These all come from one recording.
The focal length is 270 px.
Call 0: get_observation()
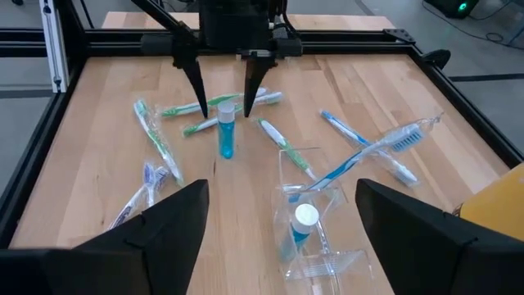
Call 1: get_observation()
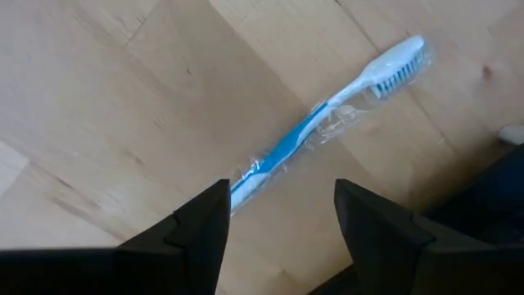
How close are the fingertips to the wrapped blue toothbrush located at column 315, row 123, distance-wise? 5.2 cm
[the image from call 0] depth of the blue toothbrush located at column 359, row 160 26.2 cm
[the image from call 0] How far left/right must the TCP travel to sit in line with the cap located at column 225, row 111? left: 5.5 cm
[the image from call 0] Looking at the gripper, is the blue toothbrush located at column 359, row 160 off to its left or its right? right
